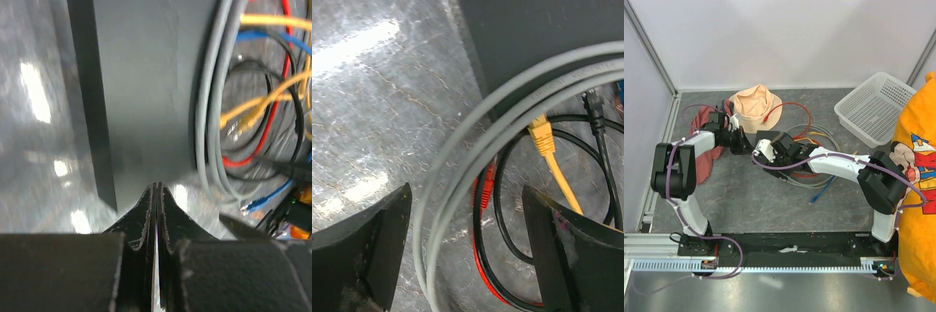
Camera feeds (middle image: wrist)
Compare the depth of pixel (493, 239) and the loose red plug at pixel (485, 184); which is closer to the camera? Of pixel (493, 239) and the loose red plug at pixel (485, 184), the camera is closer to the loose red plug at pixel (485, 184).
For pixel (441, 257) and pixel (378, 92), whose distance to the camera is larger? Of the two, pixel (441, 257) and pixel (378, 92), the farther is pixel (441, 257).
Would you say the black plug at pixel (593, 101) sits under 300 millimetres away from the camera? yes
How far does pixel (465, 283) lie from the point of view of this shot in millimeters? Measured from the camera, pixel (465, 283) is 219 millimetres away.
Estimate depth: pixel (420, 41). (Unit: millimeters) Pixel (420, 41) lies at roughly 165 millimetres from the camera.
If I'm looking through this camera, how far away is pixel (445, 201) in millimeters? As far as I can tell, pixel (445, 201) is 173 millimetres from the camera.
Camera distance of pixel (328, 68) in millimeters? Seen from the camera, pixel (328, 68) lies at a depth of 160 millimetres.
